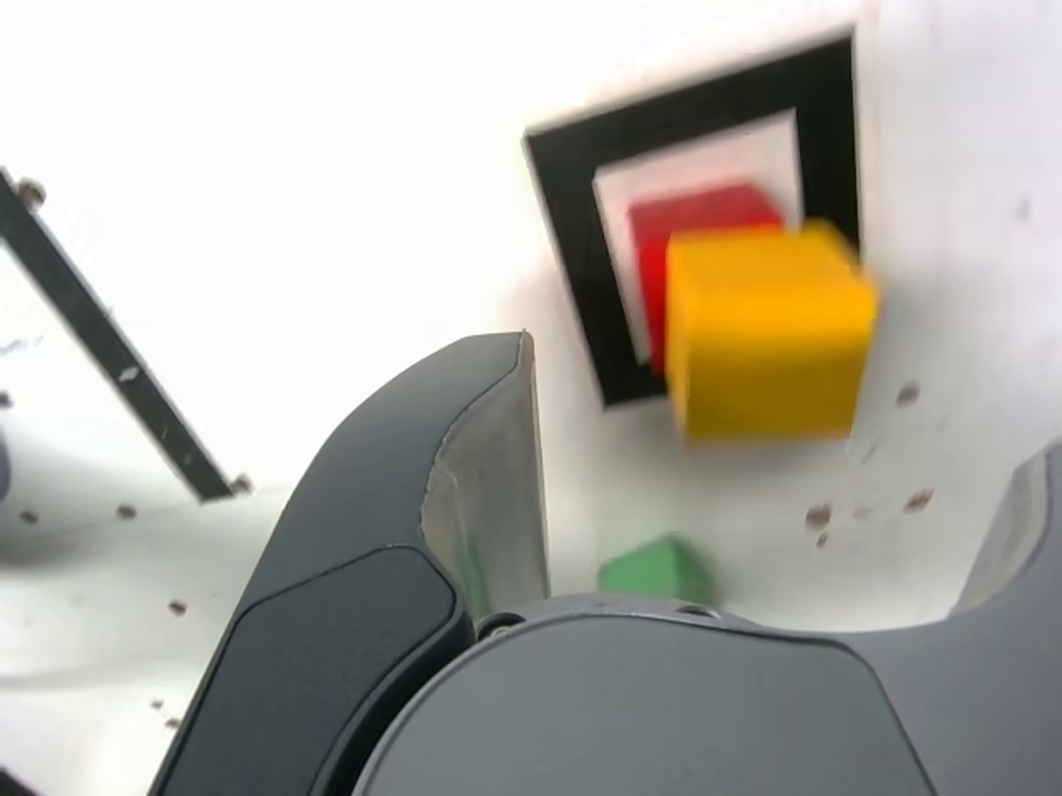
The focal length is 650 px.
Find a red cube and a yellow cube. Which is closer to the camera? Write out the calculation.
Red cube: at (701, 206), depth ≈ 19.6 cm
Yellow cube: at (767, 329), depth ≈ 14.6 cm
Depths: 14.6 < 19.6
Closer to the camera: yellow cube
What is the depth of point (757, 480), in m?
0.27
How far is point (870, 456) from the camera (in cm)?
25.7
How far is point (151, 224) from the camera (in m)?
0.22
